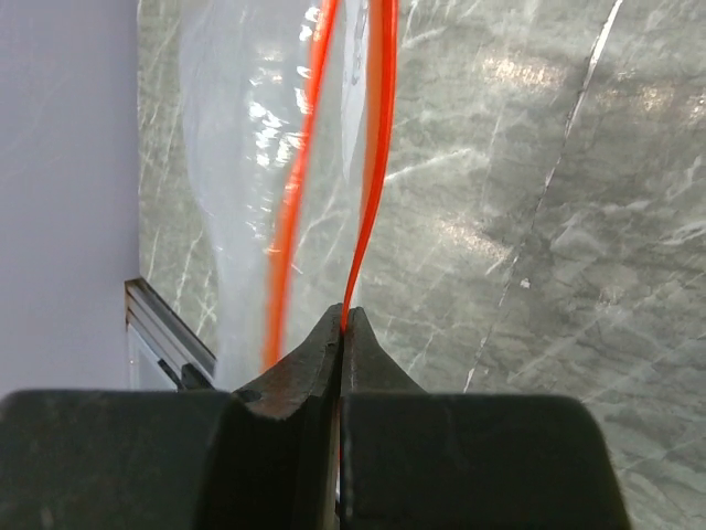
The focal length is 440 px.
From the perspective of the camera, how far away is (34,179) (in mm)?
517

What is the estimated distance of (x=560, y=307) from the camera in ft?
0.727

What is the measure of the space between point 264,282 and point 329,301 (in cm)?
10.1

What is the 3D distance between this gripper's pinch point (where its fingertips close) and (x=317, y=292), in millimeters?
207

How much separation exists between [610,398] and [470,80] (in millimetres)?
179

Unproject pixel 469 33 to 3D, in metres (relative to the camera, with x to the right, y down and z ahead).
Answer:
(0.057, -0.121, 0.228)

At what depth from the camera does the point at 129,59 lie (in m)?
0.531

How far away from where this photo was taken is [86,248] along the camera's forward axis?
0.590m

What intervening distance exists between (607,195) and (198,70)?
1.274 ft

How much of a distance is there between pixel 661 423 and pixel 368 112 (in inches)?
9.40

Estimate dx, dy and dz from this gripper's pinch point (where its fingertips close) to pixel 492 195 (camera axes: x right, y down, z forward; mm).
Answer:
(77, -55, 87)

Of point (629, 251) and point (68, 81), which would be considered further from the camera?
point (68, 81)

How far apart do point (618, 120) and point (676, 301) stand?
0.083 metres

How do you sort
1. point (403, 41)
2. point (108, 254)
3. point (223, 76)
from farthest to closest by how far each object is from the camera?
1. point (108, 254)
2. point (223, 76)
3. point (403, 41)

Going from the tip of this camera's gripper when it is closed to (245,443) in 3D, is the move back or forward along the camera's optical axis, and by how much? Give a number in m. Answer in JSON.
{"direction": "back", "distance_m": 0.110}

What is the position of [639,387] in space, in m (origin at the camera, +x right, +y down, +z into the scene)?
(0.131, 0.059, 0.203)

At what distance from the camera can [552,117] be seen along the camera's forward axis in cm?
20.8

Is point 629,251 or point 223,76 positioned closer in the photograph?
point 629,251

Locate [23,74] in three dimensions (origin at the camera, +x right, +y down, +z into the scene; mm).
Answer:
(-370, -206, 470)

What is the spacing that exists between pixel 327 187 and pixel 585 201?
18.0cm

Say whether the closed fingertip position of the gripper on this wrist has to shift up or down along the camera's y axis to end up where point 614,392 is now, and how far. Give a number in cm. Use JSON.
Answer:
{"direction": "down", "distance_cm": 4.5}

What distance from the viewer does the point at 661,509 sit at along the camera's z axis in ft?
0.674

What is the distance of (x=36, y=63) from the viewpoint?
474 millimetres

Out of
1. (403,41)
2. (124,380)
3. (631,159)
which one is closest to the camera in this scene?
(631,159)

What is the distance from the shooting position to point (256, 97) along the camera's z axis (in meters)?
0.370

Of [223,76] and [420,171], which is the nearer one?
[420,171]

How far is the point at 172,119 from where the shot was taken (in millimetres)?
472
